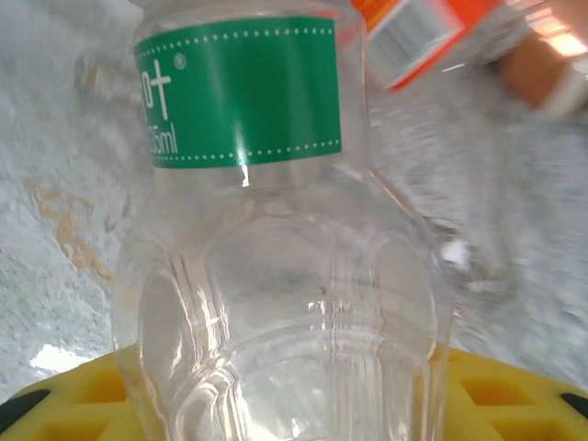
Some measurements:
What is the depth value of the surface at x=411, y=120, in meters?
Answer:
Somewhere near 0.209 meters.
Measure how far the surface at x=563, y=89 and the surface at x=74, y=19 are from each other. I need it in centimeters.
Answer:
I'd say 22.6 centimeters.
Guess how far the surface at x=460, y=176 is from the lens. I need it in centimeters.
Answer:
Depth: 22.3 centimeters.
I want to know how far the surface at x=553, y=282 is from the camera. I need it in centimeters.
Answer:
That's 25.2 centimeters.
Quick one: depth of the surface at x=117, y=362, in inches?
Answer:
I'd say 2.8 inches.
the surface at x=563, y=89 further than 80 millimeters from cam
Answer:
yes
